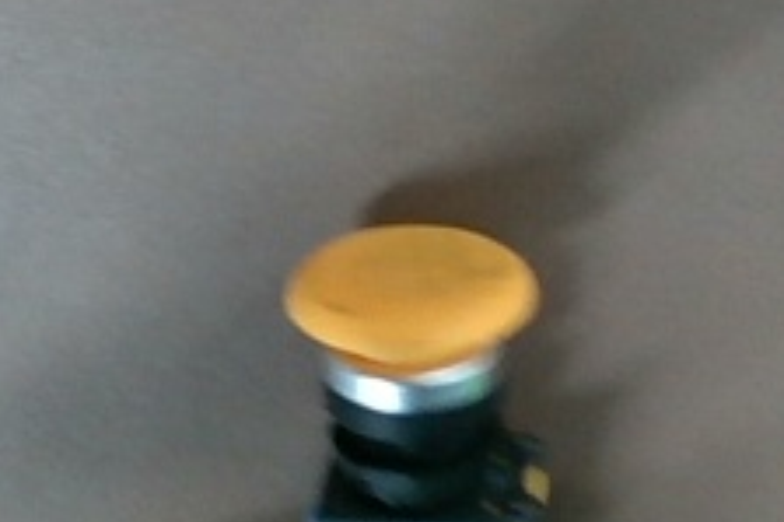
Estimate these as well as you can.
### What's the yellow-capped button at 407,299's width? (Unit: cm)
approx. 4.0 centimetres

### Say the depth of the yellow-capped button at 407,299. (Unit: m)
approx. 0.211 metres

